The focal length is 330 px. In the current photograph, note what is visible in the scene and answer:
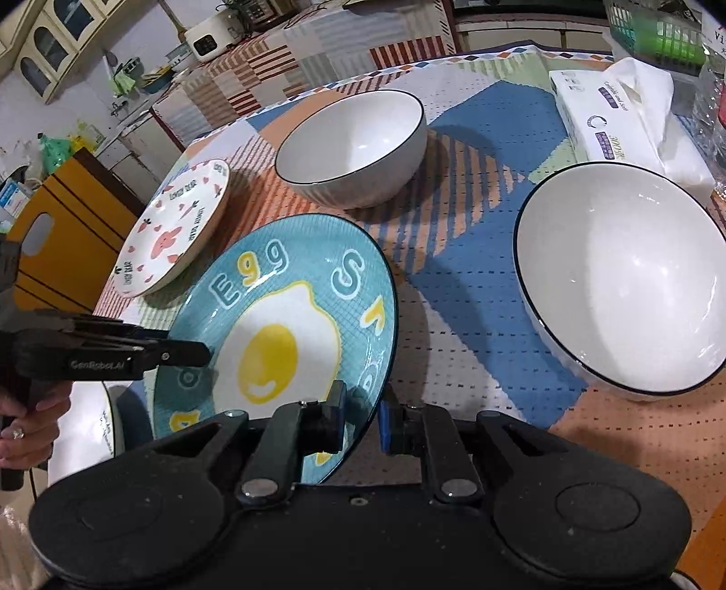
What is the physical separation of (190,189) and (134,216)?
34.6 centimetres

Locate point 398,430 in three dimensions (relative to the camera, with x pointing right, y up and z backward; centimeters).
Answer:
(1.2, -3.5, -9.7)

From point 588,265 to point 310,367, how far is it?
0.17 m

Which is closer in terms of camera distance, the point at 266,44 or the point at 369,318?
the point at 369,318

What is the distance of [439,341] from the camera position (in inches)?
7.49

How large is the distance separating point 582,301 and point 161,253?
0.42 meters

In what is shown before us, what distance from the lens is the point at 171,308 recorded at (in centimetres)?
31.4

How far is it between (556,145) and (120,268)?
0.49m

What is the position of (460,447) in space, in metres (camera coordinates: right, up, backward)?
(0.024, -0.031, -0.072)

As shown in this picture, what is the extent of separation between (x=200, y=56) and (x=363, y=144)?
58.68 inches

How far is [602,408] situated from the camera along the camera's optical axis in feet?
0.44

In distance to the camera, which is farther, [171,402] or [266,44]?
[266,44]

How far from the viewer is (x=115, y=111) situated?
1593 mm

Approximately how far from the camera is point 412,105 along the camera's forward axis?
0.22 metres

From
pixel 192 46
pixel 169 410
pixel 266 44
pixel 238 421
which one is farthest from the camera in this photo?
pixel 192 46

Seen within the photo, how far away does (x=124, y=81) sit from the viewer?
4.158ft

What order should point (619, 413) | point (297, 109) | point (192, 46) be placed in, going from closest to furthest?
point (619, 413) → point (297, 109) → point (192, 46)

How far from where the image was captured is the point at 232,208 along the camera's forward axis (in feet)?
1.15

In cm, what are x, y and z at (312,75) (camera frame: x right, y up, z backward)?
(-16.9, 88.9, -102.7)

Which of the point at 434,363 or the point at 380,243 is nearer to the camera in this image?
the point at 434,363

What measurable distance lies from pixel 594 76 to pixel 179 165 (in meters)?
0.63

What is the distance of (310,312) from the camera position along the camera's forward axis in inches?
8.76

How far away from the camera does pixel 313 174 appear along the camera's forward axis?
0.26 metres
